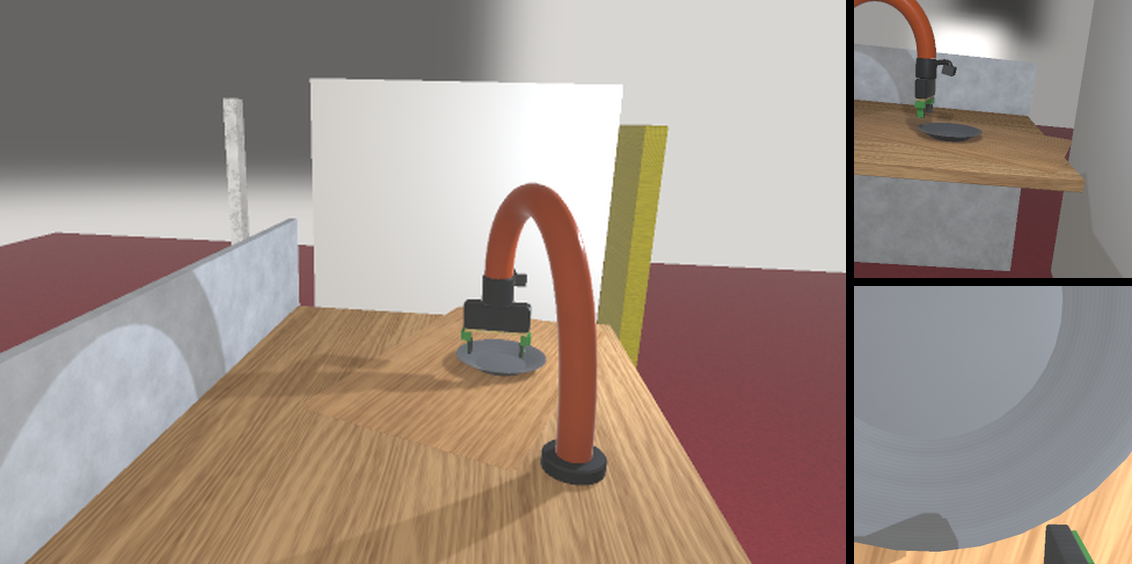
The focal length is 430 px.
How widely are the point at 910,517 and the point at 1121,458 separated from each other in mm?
79

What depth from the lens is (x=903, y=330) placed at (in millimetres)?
156

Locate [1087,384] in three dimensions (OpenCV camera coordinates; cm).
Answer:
(3.4, -1.5, 15.8)

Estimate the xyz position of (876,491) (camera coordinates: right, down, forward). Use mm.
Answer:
(-43, 25, 156)

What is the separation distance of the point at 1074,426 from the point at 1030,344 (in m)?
0.034

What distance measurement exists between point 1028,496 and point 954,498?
0.027 m

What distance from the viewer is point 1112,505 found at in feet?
0.589

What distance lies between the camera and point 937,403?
16.2 centimetres

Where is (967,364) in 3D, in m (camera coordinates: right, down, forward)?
(-0.009, -0.023, 0.160)

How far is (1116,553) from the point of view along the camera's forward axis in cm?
18.4

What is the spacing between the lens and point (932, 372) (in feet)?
0.524

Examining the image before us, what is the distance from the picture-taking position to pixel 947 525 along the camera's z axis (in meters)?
0.156

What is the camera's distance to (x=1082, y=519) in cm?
18.0

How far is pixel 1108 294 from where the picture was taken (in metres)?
0.153

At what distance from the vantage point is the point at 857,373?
157 mm
